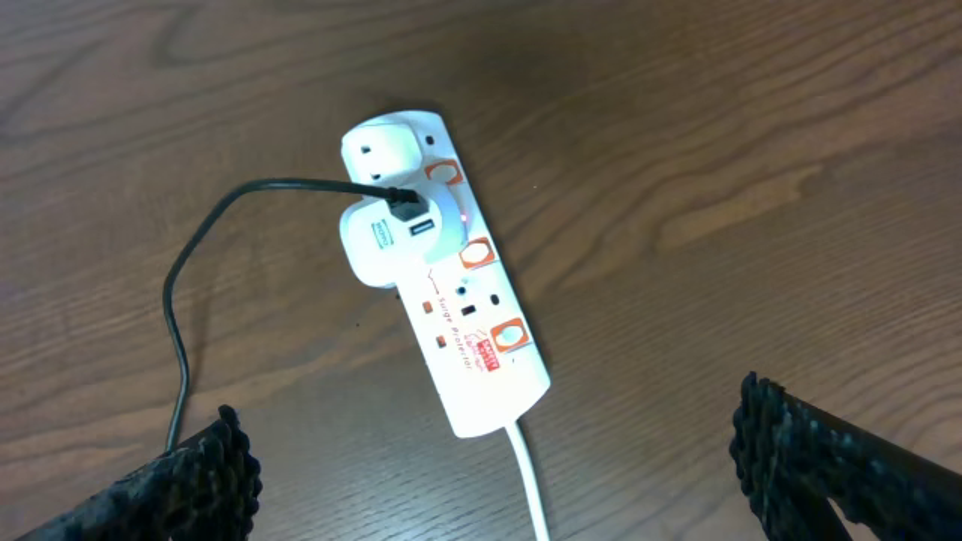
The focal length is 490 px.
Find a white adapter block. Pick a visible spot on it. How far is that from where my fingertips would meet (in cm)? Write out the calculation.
Where the fingertips would meet: at (475, 447), depth: about 9.5 cm
White adapter block: at (429, 254), depth: about 27.2 cm
Ahead = object depth - fingertip depth = 27.2 - 9.5 = 17.7 cm
Right of the fingertips: about -2.6 cm
Down from the fingertips: about -4.2 cm
Total distance = sqrt(ahead^2 + right^2 + down^2) = sqrt(17.7^2 + (-2.6)^2 + (-4.2)^2) = 18.4 cm
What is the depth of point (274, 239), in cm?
33.4
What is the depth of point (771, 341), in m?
0.316
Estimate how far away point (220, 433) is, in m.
0.087
